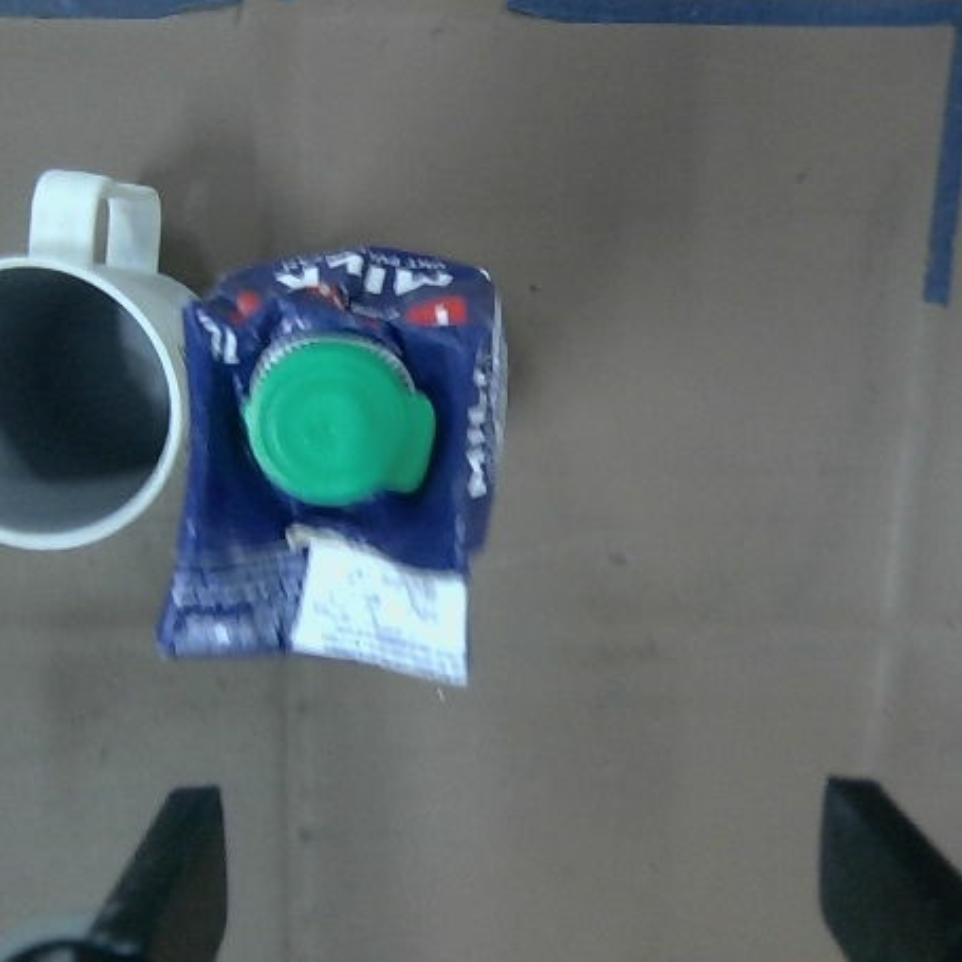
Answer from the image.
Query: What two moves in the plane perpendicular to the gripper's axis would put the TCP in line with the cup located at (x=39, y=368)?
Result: The gripper should go 15.5 centimeters left and 6.9 centimeters up.
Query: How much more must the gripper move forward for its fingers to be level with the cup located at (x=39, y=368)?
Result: Around 19.0 centimeters forward.
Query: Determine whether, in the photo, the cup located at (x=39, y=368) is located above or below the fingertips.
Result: In the photo, the cup located at (x=39, y=368) is above the fingertips.
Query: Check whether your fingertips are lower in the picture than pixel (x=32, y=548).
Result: Yes.
